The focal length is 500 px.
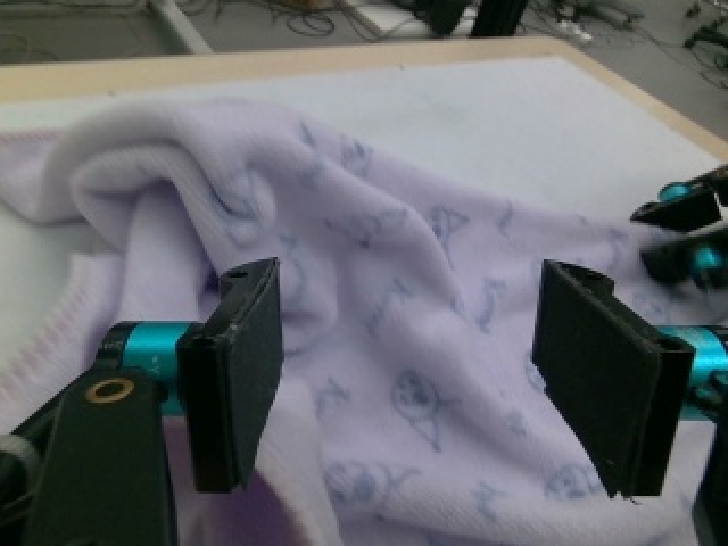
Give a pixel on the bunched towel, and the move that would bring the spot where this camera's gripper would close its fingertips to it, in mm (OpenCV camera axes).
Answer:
[392,228], offset (1, -23, 65)

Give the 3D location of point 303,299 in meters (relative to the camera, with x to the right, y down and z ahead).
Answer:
(-0.021, 0.009, 0.174)

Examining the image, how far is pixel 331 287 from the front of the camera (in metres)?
0.181

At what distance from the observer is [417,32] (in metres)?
2.084

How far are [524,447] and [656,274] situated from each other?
14.1 cm

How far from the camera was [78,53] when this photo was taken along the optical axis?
4.771ft

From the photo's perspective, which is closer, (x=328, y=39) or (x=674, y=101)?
(x=328, y=39)

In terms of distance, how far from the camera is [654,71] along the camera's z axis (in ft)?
8.196

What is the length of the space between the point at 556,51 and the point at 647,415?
0.559 metres

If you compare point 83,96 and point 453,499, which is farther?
point 83,96

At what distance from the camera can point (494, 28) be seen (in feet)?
3.957

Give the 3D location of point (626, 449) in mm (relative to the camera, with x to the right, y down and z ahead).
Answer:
(39, 26, 73)

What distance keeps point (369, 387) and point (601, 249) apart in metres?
0.150

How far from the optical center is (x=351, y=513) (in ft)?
0.447

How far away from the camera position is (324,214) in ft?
0.576

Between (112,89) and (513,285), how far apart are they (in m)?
0.236

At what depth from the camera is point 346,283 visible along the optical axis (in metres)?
0.183

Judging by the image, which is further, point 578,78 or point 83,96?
point 578,78
